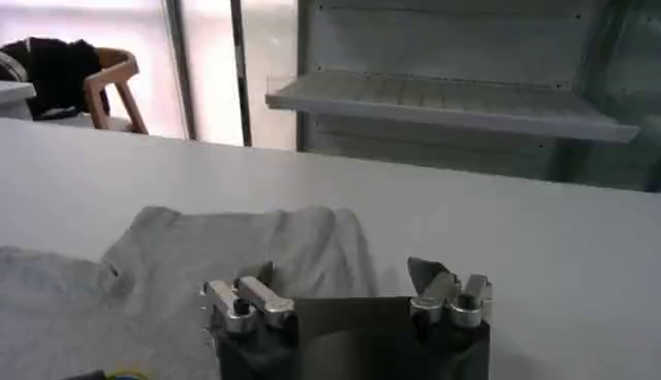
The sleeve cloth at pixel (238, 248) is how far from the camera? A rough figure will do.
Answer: 0.24 metres
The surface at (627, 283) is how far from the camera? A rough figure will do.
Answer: 0.22 metres
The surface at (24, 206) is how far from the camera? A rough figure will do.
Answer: 0.29 metres
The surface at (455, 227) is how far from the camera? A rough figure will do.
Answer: 0.28 metres
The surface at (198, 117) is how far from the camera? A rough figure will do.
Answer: 1.74 metres
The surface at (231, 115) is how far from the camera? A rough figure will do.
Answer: 1.69 metres
